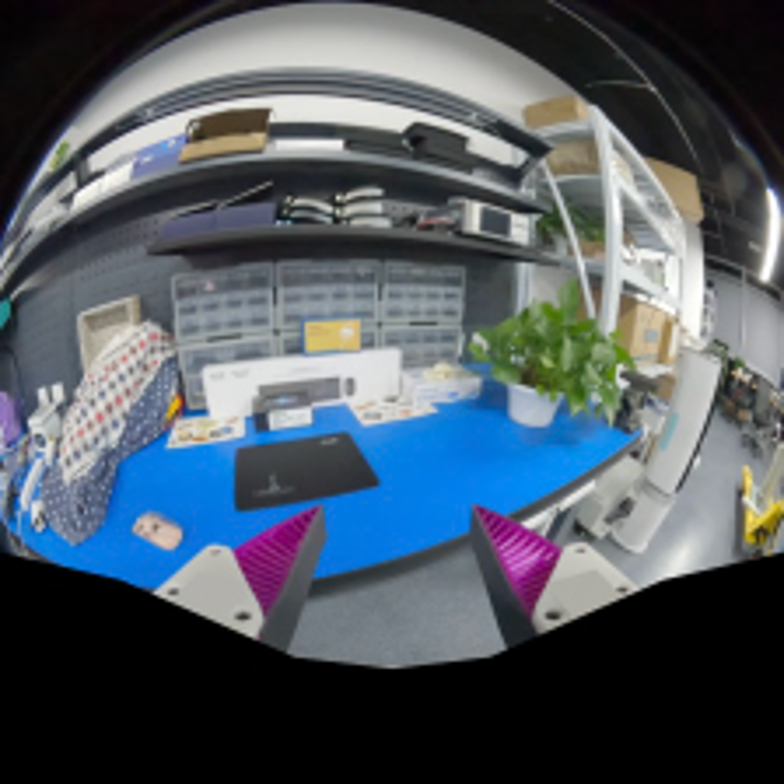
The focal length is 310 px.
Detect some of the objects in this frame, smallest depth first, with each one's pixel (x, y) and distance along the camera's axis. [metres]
- black mouse pad: [327, 463], 0.578 m
- green potted plant: [547, 355], 0.641 m
- clear plastic box: [218, 302], 0.678 m
- clear plastic box: [194, 358], 0.695 m
- yellow box: [341, 334], 0.769 m
- clear plastic box: [348, 292], 0.803 m
- clear plastic box: [369, 334], 0.869 m
- clear plastic box: [414, 292], 0.876 m
- clear plastic box: [421, 344], 0.952 m
- brown cardboard box: [638, 323], 0.971 m
- green potted plant: [551, 229], 0.992 m

